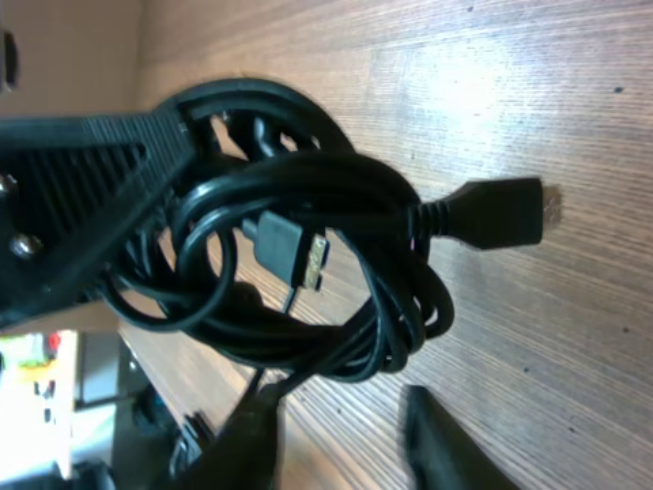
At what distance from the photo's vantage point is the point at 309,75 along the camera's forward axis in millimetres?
396

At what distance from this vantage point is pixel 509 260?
0.813 feet

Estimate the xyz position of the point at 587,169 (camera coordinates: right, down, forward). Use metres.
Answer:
(0.131, -0.038, 0.214)

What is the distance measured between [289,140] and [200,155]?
0.099 feet

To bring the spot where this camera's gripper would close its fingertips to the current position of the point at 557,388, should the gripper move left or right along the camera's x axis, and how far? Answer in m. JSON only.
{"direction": "right", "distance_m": 0.118}

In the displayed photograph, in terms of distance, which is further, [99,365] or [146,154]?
[99,365]

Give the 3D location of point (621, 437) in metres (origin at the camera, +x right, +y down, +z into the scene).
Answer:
(0.142, 0.093, 0.203)

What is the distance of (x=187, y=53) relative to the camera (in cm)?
61.9

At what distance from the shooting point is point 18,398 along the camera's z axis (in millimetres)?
2198

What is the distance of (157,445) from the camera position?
2.457 meters

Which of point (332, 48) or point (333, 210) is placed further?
point (332, 48)

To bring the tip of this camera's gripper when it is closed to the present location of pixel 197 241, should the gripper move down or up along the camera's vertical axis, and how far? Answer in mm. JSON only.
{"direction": "up", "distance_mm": 36}

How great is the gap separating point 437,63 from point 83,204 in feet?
0.770

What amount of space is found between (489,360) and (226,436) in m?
0.224

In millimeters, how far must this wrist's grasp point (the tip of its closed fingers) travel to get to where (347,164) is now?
65

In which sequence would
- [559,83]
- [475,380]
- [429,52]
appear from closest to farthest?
[559,83] → [475,380] → [429,52]

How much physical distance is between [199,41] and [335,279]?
1.329ft

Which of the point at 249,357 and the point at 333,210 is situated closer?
the point at 333,210

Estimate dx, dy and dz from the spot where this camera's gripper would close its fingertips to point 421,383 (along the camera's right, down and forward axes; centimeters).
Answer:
(6.1, 6.0, 20.4)

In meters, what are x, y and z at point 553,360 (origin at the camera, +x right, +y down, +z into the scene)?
(0.121, 0.061, 0.229)

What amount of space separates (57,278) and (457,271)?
21.4cm

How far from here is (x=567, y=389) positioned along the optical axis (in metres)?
0.222

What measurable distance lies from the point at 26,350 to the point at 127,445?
0.739 m

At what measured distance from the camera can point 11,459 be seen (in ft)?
7.438

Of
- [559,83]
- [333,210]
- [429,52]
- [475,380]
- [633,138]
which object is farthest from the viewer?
[429,52]

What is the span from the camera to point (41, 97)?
0.734m

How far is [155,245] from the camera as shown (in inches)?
5.88
